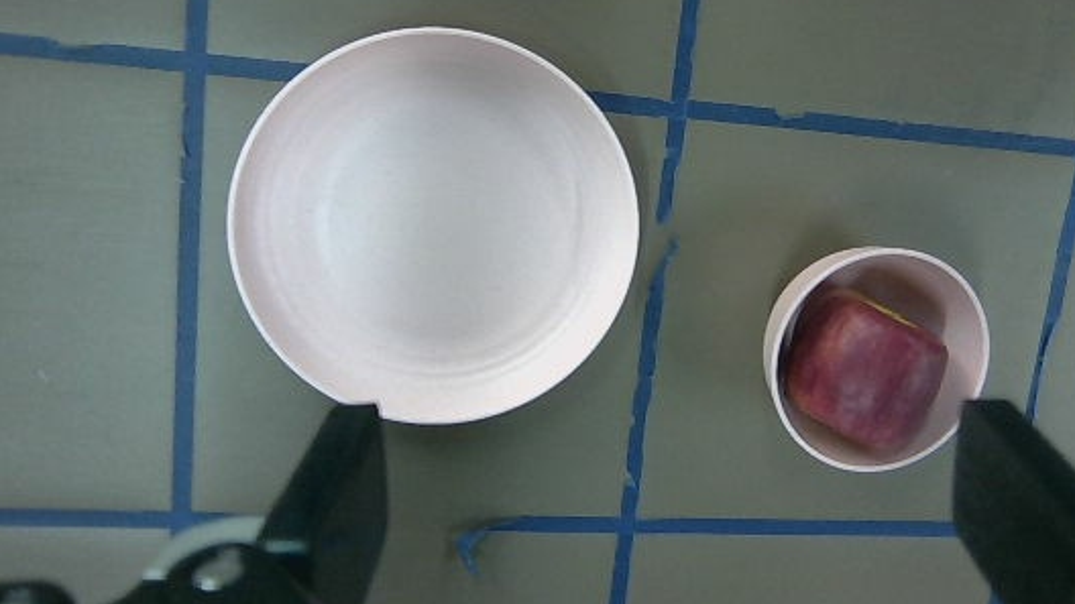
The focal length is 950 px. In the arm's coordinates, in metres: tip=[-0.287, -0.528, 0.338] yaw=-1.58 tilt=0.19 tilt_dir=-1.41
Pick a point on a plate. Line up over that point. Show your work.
Plate: pixel (434, 224)
Where the gripper would land: (512, 160)
Gap right in the picture ≈ -0.041 m
Gap up in the picture ≈ -0.030 m
Picture right, in the arm's axes = (cos(yaw), sin(yaw)) = (cos(-1.58), sin(-1.58)) = (-0.009, -1.000)
Picture up, in the arm's axes = (-sin(yaw), cos(yaw)) = (1.000, -0.009)
Move = gap right × picture right + gap up × picture up = -0.041 × (-0.009, -1.000) + (-0.030) × (1.000, -0.009) = (-0.030, 0.041) m
Target = tip + move = (-0.287, -0.528) + (-0.030, 0.041) = (-0.317, -0.487) m
Length of the move = √((-0.030)² + 0.041²) = 0.051 m
Lined up to begin with (within 0.02 m)? 0.051 ≥ 0.02, so no
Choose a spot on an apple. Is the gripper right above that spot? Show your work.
Apple: pixel (864, 371)
Where the gripper would land: (512, 160)
Gap right in the picture ≈ 0.170 m
Gap up in the picture ≈ -0.107 m
Picture right, in the arm's axes = (cos(yaw), sin(yaw)) = (cos(-1.58), sin(-1.58)) = (-0.009, -1.000)
Picture up, in the arm's axes = (-sin(yaw), cos(yaw)) = (1.000, -0.009)
Move = gap right × picture right + gap up × picture up = 0.170 × (-0.009, -1.000) + (-0.107) × (1.000, -0.009) = (-0.109, -0.169) m
Target = tip + move = (-0.287, -0.528) + (-0.109, -0.169) = (-0.396, -0.697) m
Length of the move = √((-0.109)² + (-0.169)²) = 0.201 m
Lined up (within 0.02 m)? 0.201 ≥ 0.02, so no
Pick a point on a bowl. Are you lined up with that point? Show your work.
Bowl: pixel (911, 281)
Where the gripper would land: (512, 160)
Gap right in the picture ≈ 0.213 m
Gap up in the picture ≈ -0.073 m
Picture right, in the arm's axes = (cos(yaw), sin(yaw)) = (cos(-1.58), sin(-1.58)) = (-0.009, -1.000)
Picture up, in the arm's axes = (-sin(yaw), cos(yaw)) = (1.000, -0.009)
Move = gap right × picture right + gap up × picture up = 0.213 × (-0.009, -1.000) + (-0.073) × (1.000, -0.009) = (-0.075, -0.212) m
Target = tip + move = (-0.287, -0.528) + (-0.075, -0.212) = (-0.362, -0.740) m
Length of the move = √((-0.075)² + (-0.212)²) = 0.225 m
Lined up (within 0.02 m)? 0.225 ≥ 0.02, so no
